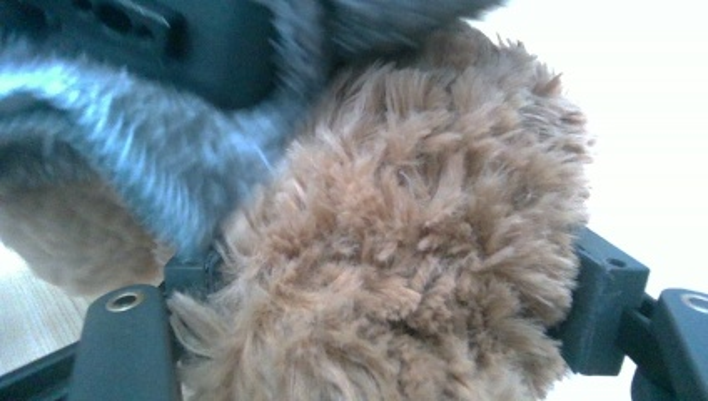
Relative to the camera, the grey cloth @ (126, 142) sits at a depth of 71mm.
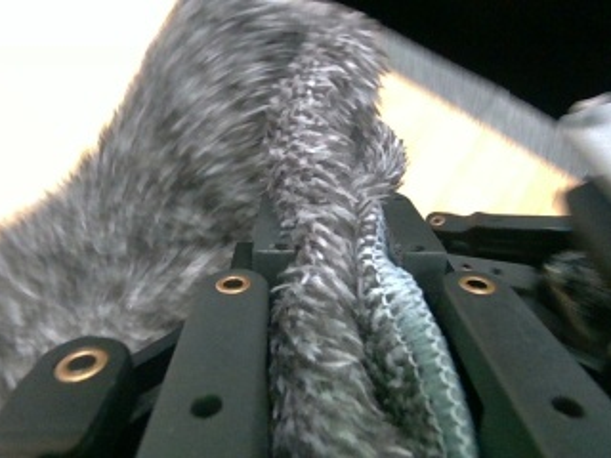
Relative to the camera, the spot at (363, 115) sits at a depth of 117mm.
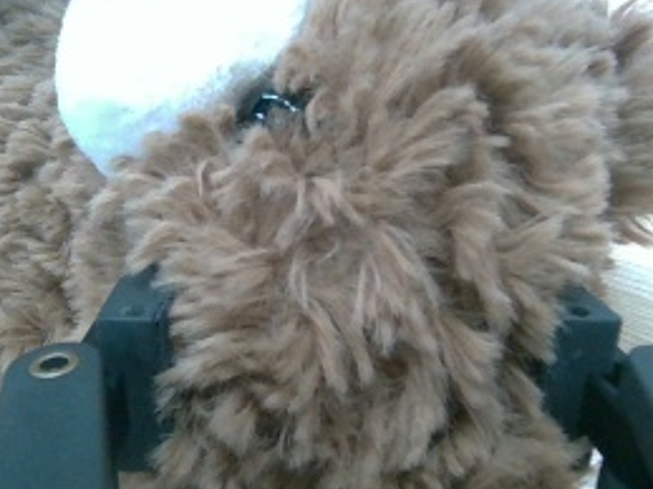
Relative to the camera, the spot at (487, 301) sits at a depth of 76mm.
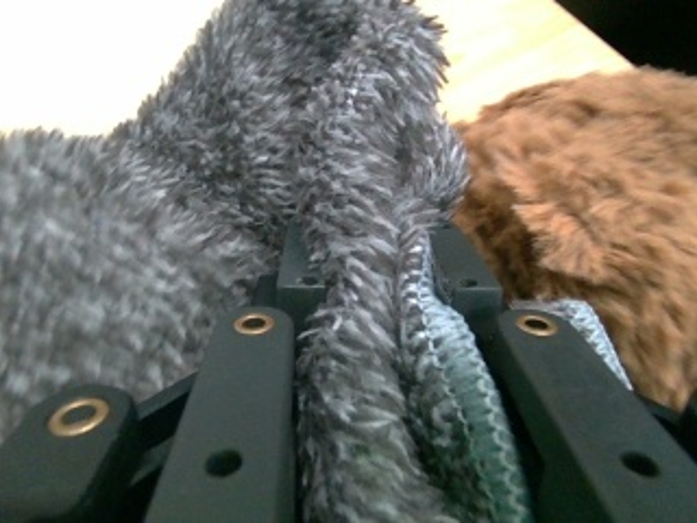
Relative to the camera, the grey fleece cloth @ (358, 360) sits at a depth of 73mm.
